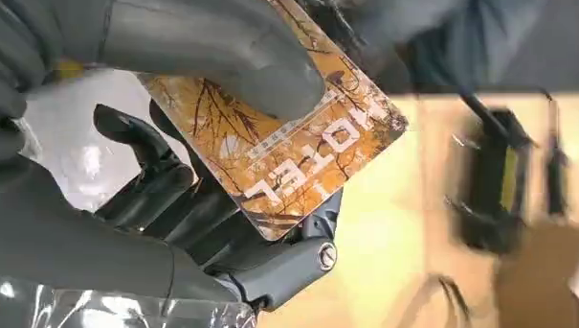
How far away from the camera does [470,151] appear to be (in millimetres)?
506

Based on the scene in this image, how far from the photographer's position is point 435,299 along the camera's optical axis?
1.558ft

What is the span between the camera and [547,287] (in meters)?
0.517

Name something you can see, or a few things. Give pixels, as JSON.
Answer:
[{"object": "orange tree-patterned card", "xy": [282, 138]}]

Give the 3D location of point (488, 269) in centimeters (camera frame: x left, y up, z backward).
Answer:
(-27.1, -14.3, -55.0)

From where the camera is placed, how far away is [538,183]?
0.640 m

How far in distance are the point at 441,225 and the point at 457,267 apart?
6.9cm

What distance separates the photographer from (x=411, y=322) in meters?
0.447

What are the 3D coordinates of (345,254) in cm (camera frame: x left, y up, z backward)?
(-5.1, -8.3, -37.8)

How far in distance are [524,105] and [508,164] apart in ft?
0.606

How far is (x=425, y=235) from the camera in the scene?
45.5 centimetres

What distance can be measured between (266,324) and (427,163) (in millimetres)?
244

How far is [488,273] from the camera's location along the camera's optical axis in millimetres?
549

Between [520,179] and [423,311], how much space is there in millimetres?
191

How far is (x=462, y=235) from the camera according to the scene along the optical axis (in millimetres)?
503
